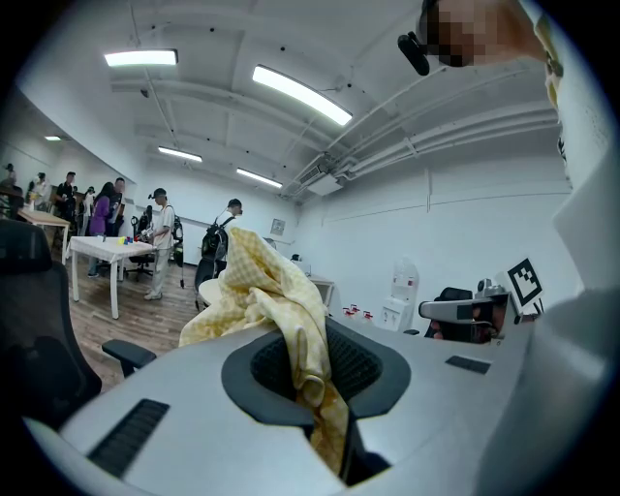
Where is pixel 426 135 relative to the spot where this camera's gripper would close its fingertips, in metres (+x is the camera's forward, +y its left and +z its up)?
(1.220, -1.511, 1.477)

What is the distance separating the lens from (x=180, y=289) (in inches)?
97.55

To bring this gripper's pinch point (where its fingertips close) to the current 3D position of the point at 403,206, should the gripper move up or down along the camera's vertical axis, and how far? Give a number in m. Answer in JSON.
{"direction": "up", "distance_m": 0.702}

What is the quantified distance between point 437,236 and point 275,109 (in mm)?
3595

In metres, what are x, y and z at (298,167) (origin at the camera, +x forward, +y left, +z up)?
(4.215, 0.351, 2.391)

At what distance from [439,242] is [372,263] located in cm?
117.8

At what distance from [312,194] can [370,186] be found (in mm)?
2802

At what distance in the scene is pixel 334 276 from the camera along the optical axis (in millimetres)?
3355

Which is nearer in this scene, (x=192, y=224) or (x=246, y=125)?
(x=246, y=125)

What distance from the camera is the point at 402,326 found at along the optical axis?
153.2 cm

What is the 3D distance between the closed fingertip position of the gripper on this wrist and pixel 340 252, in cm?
338.2

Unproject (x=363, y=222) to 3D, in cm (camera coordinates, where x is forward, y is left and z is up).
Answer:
(300.9, -114.8, 46.8)

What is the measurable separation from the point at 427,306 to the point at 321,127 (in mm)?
3620

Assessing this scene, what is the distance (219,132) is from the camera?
292.5 centimetres

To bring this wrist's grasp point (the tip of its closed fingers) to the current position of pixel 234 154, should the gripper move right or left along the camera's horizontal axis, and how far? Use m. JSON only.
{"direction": "left", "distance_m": 2.312}

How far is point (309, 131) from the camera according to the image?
2762 millimetres

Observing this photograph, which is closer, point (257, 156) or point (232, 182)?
point (257, 156)

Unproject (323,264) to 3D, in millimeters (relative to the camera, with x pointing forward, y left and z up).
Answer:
(3906, -347, -565)

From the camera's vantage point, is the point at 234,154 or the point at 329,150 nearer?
the point at 329,150

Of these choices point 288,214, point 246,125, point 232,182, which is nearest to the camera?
point 246,125

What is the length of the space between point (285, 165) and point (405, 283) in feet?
14.468

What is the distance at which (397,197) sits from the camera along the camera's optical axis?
94.25 inches

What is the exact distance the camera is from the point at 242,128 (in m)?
2.833

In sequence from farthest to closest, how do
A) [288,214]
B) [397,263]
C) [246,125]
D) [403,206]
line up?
[288,214]
[246,125]
[403,206]
[397,263]

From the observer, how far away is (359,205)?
3.239m

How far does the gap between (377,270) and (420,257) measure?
787 mm

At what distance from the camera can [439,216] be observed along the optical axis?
5.515ft
